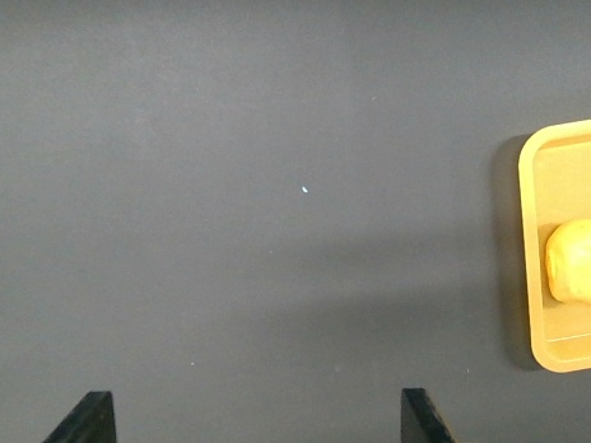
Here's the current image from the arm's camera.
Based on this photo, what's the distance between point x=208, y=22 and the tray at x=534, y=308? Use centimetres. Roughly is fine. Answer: About 44 cm
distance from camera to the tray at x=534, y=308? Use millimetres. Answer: About 521 mm
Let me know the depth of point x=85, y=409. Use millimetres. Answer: About 135 mm
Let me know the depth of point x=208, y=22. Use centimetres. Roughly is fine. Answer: About 48 cm
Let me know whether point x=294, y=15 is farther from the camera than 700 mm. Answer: No
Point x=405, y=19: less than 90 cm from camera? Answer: Yes
